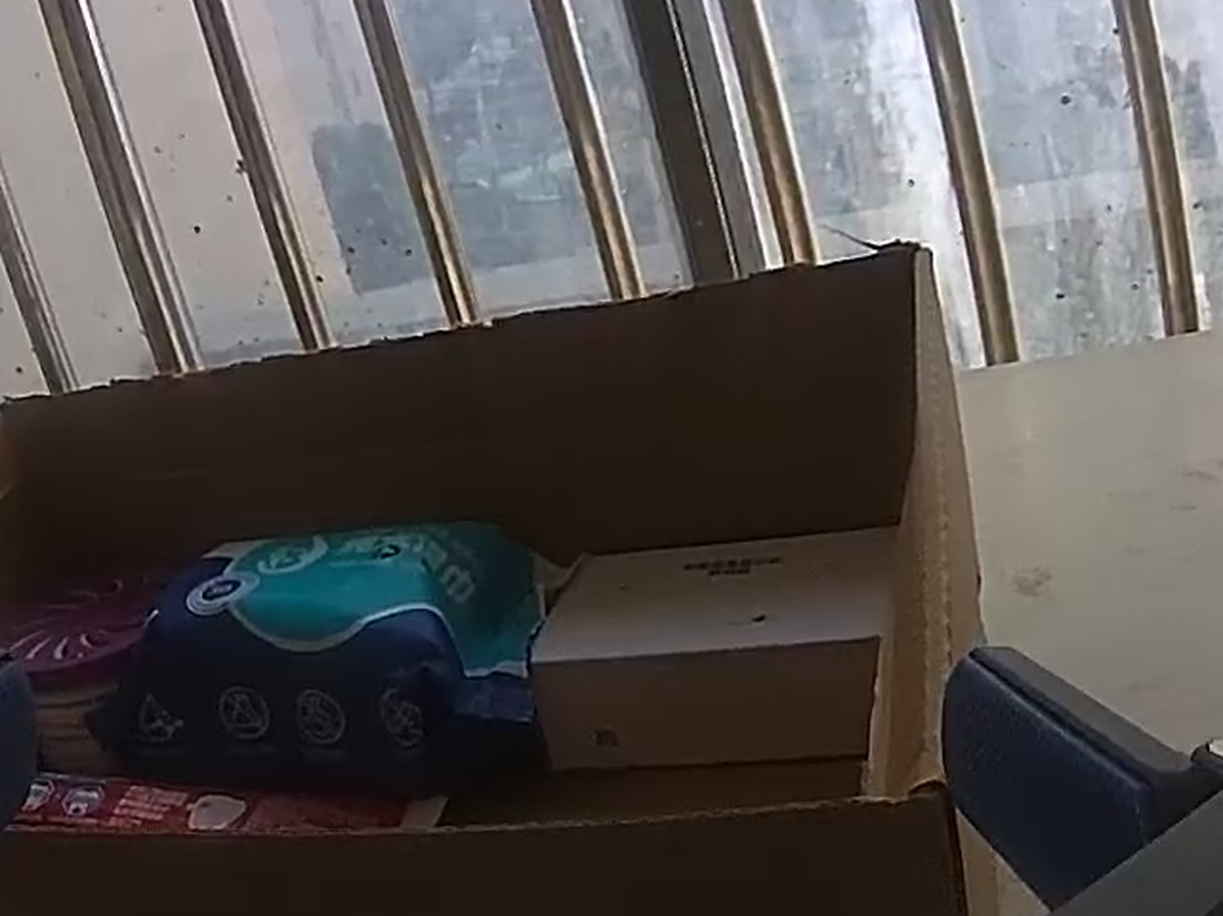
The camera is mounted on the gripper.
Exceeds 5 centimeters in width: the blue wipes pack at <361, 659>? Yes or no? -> yes
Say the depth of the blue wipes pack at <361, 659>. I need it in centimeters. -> 36.5 centimeters
